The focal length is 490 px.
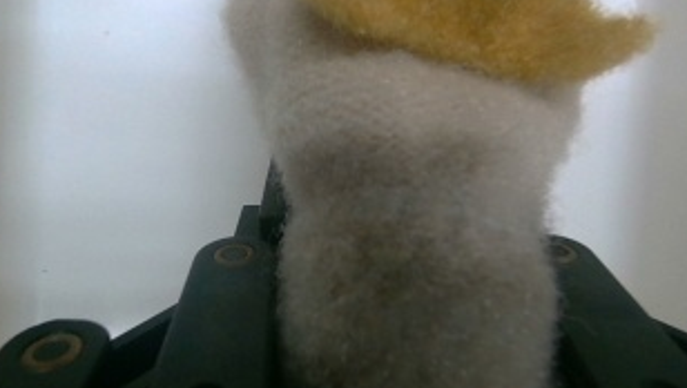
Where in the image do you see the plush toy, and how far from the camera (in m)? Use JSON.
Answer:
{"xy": [418, 199], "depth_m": 0.065}

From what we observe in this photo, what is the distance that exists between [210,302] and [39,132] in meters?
0.092

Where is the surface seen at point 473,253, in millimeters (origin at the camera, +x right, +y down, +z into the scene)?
(17, 8, 63)

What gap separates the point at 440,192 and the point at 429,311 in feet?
0.051

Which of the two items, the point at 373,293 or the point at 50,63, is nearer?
the point at 373,293

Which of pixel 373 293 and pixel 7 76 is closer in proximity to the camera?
pixel 373 293

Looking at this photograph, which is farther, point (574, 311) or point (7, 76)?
point (7, 76)

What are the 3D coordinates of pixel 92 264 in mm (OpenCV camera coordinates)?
(-70, 20, 133)

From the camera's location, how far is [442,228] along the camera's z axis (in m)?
0.064

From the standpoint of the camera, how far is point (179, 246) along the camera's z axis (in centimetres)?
13.8

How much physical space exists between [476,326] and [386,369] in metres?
0.012

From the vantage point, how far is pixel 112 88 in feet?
0.432

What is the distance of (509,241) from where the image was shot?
66 mm

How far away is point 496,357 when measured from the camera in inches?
2.38

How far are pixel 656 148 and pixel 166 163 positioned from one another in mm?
157

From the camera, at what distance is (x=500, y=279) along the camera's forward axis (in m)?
0.063

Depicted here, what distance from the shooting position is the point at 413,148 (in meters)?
0.067

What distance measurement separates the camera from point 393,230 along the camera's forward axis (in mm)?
64
